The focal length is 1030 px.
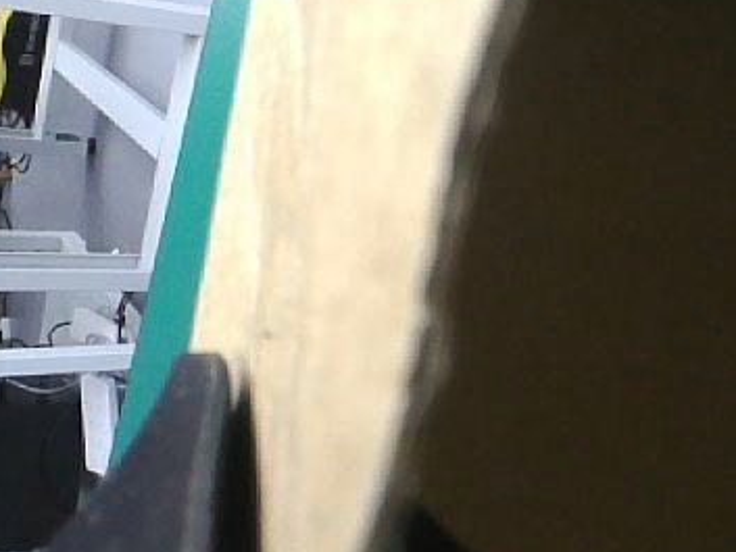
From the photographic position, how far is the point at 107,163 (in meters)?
3.982

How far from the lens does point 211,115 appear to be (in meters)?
0.588

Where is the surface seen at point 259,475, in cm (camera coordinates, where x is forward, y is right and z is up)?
(10.1, -1.0, -1.9)

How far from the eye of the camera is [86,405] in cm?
315.2

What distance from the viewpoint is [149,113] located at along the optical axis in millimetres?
3235

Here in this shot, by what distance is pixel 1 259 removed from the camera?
2.765 metres

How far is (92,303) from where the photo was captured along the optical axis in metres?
3.588

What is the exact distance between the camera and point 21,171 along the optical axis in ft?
15.991

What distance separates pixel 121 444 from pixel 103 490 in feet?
2.063

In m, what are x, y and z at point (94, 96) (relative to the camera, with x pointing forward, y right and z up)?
(3.630, -0.989, 0.647)

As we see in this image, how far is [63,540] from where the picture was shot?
0.079m

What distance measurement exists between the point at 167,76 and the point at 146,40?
259mm

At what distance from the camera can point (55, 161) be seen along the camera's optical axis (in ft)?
14.937

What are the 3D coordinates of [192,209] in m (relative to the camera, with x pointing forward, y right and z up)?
(0.605, -0.103, 0.039)
